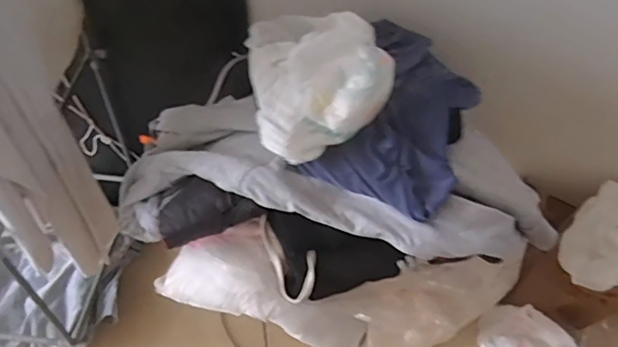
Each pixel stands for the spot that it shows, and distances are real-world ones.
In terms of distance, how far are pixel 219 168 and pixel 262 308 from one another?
210mm

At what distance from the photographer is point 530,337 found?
1.169 metres

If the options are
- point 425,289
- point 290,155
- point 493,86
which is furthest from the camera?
point 493,86

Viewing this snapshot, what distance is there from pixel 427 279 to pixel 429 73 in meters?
0.301

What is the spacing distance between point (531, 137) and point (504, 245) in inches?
15.44

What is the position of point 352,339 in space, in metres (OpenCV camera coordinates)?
(0.066, 0.253, 0.825)

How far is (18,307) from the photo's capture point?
1144mm

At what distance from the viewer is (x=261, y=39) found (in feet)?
2.429

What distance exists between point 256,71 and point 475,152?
12.42 inches

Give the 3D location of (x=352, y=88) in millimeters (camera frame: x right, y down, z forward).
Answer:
(54, -104, 678)

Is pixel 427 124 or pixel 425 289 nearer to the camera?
pixel 427 124

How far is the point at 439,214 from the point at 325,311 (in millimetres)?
220

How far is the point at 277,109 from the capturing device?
0.683 metres

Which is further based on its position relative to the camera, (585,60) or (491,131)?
(491,131)

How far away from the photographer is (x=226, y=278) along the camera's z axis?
2.558ft

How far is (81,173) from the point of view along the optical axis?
82.3 cm

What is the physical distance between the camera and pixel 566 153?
1.052 m

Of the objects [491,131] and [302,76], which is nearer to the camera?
[302,76]

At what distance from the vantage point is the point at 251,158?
0.717 m

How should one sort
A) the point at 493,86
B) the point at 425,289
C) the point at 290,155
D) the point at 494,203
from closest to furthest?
the point at 290,155, the point at 494,203, the point at 425,289, the point at 493,86

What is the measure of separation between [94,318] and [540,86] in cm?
100.0

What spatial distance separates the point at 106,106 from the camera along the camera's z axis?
1119 mm

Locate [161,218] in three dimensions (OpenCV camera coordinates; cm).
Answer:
(-20.1, 6.2, 74.6)
